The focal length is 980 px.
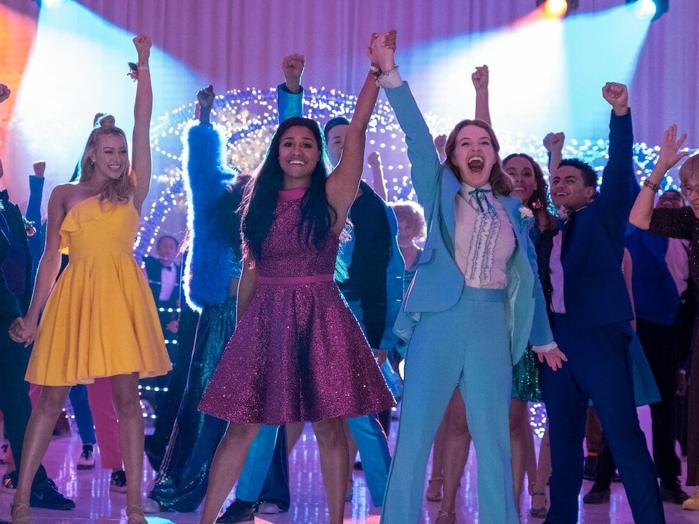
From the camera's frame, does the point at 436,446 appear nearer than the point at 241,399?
No

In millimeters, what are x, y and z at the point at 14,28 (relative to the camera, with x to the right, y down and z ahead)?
(-3384, -2368, 9969)

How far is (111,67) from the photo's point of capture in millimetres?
9917

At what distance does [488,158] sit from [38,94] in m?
7.34

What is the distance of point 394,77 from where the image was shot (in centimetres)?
349

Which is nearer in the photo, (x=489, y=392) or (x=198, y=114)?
(x=489, y=392)

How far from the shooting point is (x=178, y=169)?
9543 millimetres

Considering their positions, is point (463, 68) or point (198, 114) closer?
point (198, 114)

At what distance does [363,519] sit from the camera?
174 inches

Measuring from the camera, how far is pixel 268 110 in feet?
29.7

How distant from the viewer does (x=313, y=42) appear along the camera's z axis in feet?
31.7

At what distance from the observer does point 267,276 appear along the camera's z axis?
373 centimetres

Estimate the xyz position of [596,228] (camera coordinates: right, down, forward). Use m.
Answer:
(1.04, -0.14, 4.09)

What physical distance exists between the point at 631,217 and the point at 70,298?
2341 mm

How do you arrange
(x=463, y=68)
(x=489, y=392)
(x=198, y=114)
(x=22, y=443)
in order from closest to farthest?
(x=489, y=392), (x=22, y=443), (x=198, y=114), (x=463, y=68)

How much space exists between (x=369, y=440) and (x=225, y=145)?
1.64 m

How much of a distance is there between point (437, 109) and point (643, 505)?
19.9 feet

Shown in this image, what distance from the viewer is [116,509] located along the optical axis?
15.0ft

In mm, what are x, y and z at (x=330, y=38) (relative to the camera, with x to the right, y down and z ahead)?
(-182, -2197, 9638)

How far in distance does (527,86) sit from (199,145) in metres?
5.22

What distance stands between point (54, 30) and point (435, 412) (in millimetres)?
7840

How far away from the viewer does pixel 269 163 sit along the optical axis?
3843 millimetres

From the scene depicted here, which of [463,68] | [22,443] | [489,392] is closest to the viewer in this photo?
[489,392]
